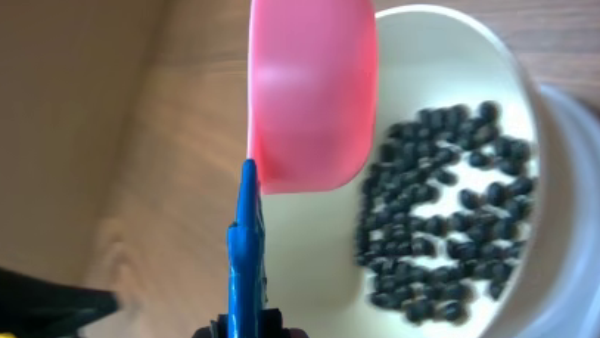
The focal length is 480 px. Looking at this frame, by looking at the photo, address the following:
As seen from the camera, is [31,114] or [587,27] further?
[31,114]

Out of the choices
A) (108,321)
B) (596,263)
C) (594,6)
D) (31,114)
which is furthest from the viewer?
(31,114)

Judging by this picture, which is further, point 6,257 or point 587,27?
point 6,257

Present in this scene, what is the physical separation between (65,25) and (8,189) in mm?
312

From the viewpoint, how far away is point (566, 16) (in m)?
0.27

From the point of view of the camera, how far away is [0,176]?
0.80m

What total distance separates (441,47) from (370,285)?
0.13 m

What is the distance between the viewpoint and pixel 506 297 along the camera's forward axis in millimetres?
148

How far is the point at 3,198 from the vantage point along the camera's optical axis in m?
0.81

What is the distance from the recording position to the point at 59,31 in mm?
796

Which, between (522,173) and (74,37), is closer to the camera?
(522,173)

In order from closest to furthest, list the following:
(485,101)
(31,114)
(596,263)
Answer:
1. (596,263)
2. (485,101)
3. (31,114)

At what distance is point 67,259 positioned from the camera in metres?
0.92

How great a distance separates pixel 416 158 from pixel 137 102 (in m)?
0.72

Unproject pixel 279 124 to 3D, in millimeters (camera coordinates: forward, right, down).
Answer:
(126, -6, -12)

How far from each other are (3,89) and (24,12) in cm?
13.4

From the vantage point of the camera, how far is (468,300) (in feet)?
0.75

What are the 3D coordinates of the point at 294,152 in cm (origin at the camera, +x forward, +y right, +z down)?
(13.0, -0.2, -0.4)

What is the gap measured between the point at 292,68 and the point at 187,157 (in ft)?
1.72

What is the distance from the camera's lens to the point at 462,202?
0.24 m

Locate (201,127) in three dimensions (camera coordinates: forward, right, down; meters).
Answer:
(0.615, -0.130, -0.053)

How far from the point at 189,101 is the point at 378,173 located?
1.454 ft

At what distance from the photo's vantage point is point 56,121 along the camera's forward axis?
0.83m
